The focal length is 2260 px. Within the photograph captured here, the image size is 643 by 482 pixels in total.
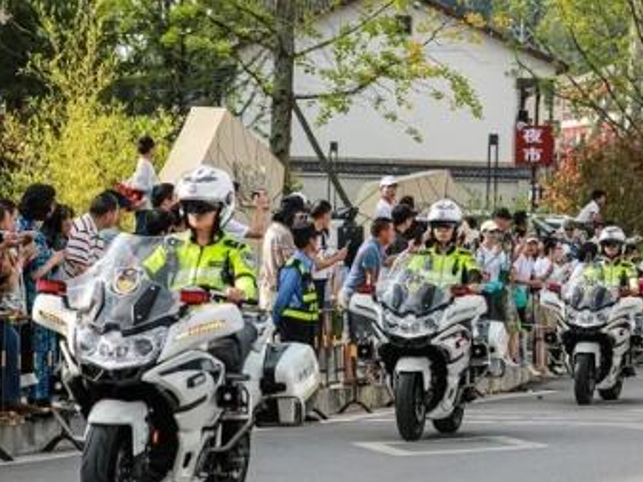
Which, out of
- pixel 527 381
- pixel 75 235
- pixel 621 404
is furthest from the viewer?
pixel 527 381

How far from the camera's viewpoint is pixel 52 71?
4427 centimetres

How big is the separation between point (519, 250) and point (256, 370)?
1727cm

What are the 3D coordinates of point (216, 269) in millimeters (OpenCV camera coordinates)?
(-575, 157, 12390)

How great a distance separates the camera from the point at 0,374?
1678cm

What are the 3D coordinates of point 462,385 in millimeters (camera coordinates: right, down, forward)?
(1162, 1193, 18617)

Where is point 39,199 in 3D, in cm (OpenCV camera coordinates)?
(-219, -33, 1752)

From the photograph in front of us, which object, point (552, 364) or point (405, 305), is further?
point (552, 364)

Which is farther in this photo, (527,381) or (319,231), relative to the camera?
(527,381)

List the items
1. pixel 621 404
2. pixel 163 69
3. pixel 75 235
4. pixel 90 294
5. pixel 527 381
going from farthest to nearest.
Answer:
pixel 163 69 → pixel 527 381 → pixel 621 404 → pixel 75 235 → pixel 90 294

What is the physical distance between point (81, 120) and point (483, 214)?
993 centimetres

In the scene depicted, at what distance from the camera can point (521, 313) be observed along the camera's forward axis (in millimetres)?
29157

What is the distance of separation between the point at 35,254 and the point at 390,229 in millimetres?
5399

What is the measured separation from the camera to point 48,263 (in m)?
16.7

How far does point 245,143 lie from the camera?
31.2 metres

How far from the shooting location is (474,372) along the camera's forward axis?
18896mm

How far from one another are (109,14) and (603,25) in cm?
2250

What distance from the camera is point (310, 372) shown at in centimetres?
1306

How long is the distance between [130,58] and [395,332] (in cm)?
4126

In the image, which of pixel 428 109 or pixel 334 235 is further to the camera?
pixel 428 109

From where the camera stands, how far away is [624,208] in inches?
1733

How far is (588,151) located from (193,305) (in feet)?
113

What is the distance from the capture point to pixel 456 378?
18428 mm
